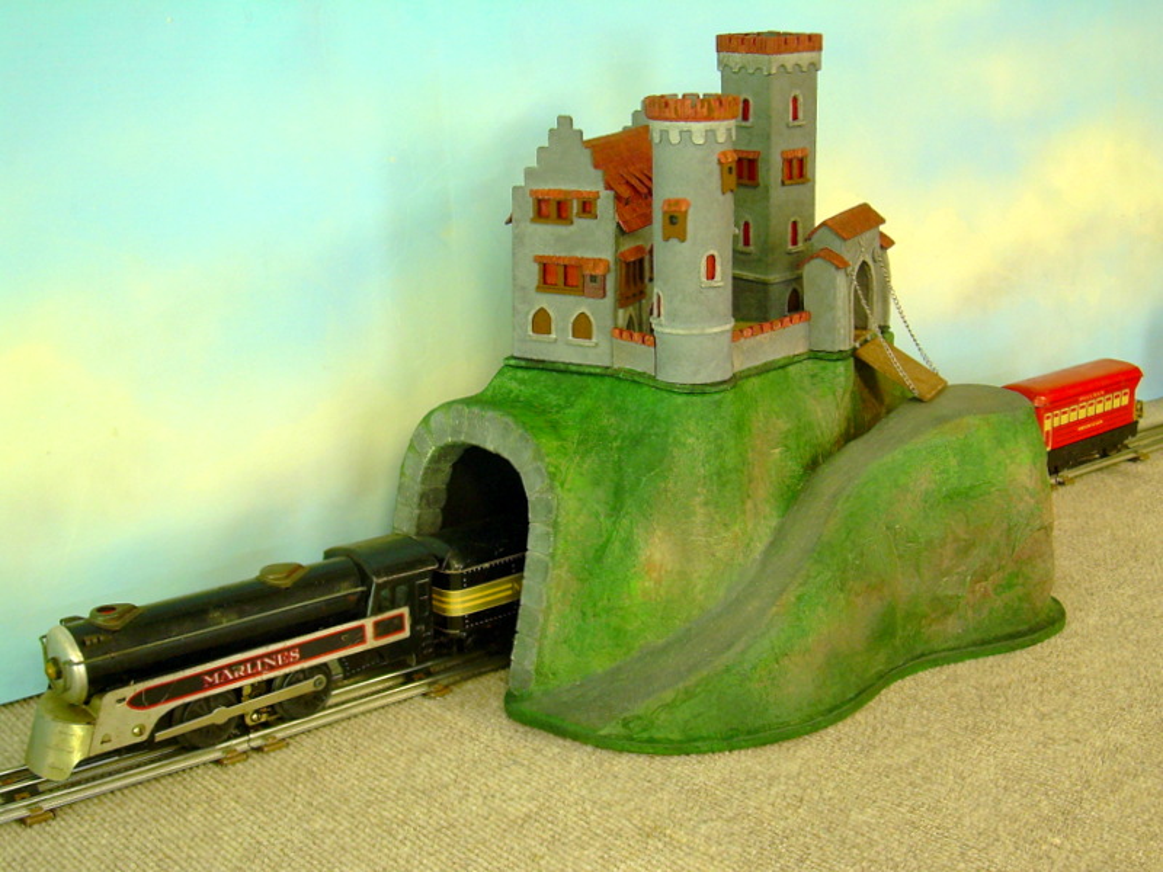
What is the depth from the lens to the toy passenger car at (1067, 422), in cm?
127.9
